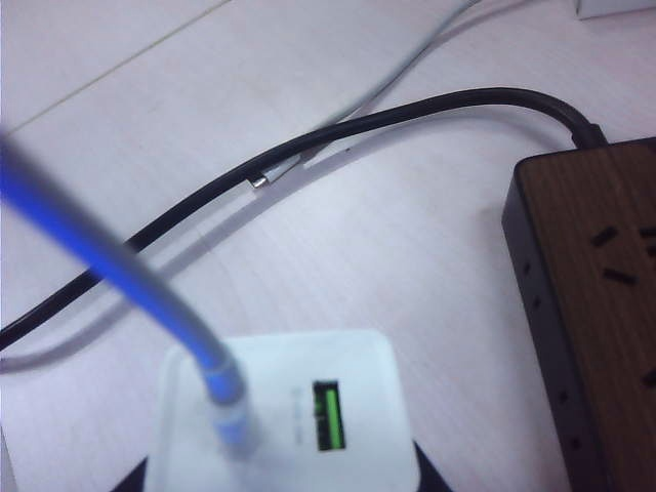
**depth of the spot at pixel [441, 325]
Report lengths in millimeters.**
171

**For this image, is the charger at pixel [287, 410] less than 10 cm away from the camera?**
yes

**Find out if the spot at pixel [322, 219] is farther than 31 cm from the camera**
no

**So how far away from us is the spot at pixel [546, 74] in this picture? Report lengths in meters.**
0.221

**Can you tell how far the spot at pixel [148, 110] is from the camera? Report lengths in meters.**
0.269

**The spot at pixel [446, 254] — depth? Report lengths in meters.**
0.185

